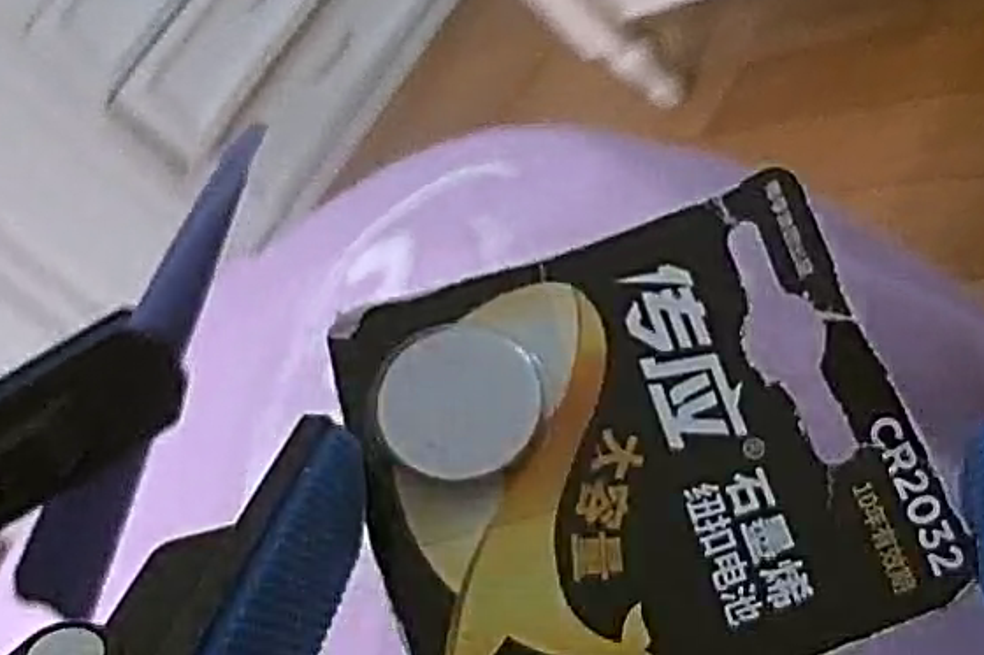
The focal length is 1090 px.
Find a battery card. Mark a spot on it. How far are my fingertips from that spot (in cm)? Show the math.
Where the fingertips would meet: at (659, 476), depth ≈ 12.9 cm
Battery card: at (661, 482), depth ≈ 12.0 cm
Ahead = object depth − fingertip depth = 12.0 − 12.9 = -0.9 cm
Right of the fingertips ≈ 0.0 cm
Down from the fingertips ≈ -0.2 cm
Distance = √(ahead² + right² + down²) = √((-0.9)² + 0.0² + (-0.2)²) = 0.9 cm
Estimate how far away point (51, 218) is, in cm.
197.1
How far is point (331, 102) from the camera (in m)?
2.412
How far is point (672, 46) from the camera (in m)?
1.599
